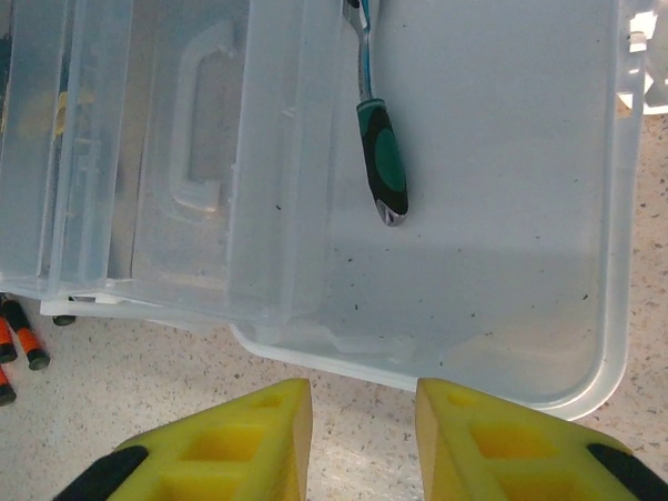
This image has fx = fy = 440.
Q: Taking the case at (621, 246) as reference, does the green-and-black handle at (381, 163) lie to the right or left of it in the picture?
A: left
Q: The case at (621, 246) is fixed. To meet it, should the green-and-black handle at (381, 163) go farther from the camera or closer to the camera? Reply with one of those two words.
A: closer
Q: Please state whether the green-and-black handle at (381, 163) is down or up from the case at (621, 246) in the image frame.
A: up
